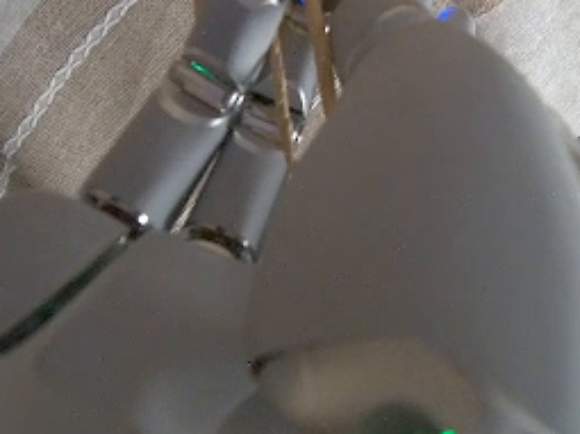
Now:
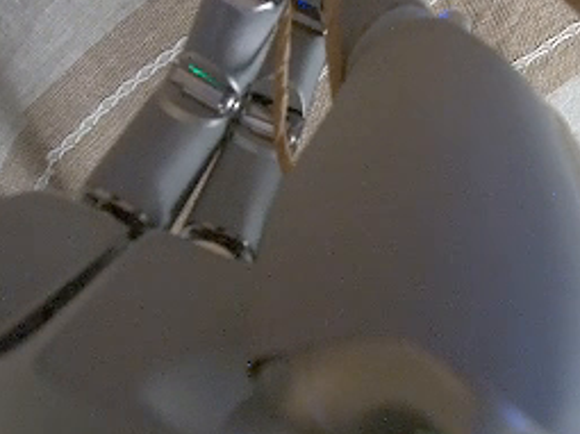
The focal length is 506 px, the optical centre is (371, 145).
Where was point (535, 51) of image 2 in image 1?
out of view
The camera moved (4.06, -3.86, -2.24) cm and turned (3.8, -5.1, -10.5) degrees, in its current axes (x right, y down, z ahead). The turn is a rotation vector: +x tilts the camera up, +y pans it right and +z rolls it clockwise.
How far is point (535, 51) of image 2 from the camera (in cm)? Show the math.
Match in image 1: out of view, so can't triangulate
Depth by eye ≈ 55.2 cm
